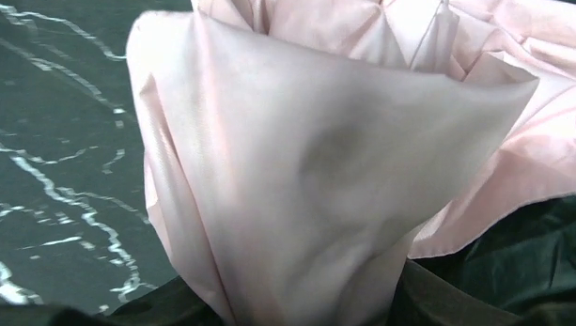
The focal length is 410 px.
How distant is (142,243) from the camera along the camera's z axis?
187mm

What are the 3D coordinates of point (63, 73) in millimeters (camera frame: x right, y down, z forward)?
(-81, -32, 156)

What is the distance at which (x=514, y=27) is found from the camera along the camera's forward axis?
0.127m

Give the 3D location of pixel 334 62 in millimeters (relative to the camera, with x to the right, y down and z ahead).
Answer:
(9, -18, 75)

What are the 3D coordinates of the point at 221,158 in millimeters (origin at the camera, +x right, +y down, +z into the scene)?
(-13, -1, 82)

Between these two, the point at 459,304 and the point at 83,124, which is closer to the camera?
the point at 459,304

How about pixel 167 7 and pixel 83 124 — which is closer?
pixel 167 7

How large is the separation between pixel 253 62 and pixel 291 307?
50mm

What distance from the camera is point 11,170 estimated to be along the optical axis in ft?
0.578

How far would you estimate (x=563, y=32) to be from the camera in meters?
0.125

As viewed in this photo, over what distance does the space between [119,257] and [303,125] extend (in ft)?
0.489

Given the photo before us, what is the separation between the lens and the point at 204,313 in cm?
6.9

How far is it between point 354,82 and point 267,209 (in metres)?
0.030

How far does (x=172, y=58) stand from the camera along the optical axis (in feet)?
0.271

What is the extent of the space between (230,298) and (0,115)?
0.138 meters

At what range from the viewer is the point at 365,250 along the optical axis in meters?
0.082

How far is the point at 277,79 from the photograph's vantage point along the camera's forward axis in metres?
0.077

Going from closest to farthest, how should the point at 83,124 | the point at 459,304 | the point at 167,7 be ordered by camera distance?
the point at 459,304 < the point at 167,7 < the point at 83,124

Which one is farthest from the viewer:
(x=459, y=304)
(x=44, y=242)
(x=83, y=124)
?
(x=44, y=242)

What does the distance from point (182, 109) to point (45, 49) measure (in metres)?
0.099

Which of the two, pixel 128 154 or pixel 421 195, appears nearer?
pixel 421 195

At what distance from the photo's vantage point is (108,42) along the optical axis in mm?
149
